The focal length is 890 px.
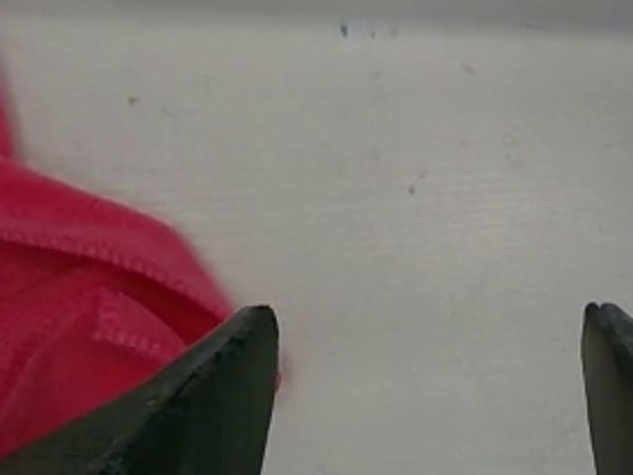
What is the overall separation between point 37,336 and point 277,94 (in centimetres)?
11.0

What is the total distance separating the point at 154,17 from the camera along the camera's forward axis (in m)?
0.32

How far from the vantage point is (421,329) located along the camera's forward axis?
0.31 meters

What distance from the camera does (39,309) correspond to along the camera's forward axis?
0.29 m

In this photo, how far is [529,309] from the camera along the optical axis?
31.0 cm

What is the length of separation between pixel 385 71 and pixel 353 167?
0.04m

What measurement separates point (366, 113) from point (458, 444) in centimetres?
12.0

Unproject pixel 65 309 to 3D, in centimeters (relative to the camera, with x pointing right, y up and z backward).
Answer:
(-7.4, -2.1, -28.9)

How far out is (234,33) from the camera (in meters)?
0.32

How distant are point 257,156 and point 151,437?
0.744ft

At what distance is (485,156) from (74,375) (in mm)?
152

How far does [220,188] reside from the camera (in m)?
0.32

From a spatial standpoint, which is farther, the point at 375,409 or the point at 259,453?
the point at 375,409

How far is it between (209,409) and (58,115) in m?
0.23

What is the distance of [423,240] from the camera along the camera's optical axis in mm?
313

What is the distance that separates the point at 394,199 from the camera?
0.32 meters

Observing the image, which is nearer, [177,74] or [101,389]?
[101,389]

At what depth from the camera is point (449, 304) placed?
0.31 meters

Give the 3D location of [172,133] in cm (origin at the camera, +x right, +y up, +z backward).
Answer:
(-4.9, 3.6, -32.0)

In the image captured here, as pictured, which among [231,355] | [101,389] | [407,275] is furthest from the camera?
[407,275]

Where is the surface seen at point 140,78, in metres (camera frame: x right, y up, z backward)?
(-0.060, 0.056, -0.322)

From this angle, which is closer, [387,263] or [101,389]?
[101,389]

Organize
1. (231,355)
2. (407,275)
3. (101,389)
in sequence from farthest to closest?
1. (407,275)
2. (101,389)
3. (231,355)
